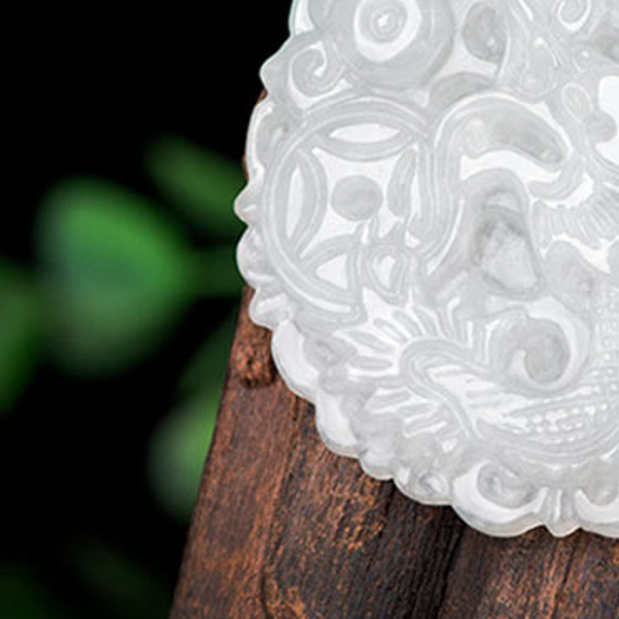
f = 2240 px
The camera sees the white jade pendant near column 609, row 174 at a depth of 0.158m.
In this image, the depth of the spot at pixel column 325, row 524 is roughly 0.169m.
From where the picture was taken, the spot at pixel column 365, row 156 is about 0.163m away.
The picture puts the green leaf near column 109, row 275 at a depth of 0.226m.
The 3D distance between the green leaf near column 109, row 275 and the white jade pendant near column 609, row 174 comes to 0.084m.
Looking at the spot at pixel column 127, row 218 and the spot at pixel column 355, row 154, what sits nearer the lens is the spot at pixel column 355, row 154.
